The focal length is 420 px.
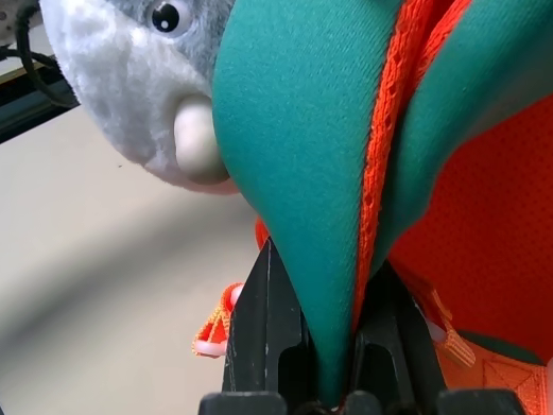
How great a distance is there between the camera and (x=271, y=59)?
0.070 meters

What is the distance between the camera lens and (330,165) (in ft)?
0.229

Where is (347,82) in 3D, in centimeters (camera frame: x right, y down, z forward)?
(1.1, -2.0, 6.5)

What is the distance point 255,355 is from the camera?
0.244ft

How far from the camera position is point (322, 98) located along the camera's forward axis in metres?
0.068

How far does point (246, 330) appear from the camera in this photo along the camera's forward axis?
0.080 metres

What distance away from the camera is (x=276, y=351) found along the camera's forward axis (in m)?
0.074

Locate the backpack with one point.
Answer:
(298, 119)

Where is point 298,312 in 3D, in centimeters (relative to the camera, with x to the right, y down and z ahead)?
(0.5, 2.1, 8.3)

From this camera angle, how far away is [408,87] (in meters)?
0.064

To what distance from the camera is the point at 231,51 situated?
0.242ft

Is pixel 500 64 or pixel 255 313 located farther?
pixel 255 313

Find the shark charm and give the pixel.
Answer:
(140, 56)

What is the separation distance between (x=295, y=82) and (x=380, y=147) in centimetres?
1.8

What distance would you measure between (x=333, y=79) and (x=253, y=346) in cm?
4.9

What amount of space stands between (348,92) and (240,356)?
4.9 centimetres
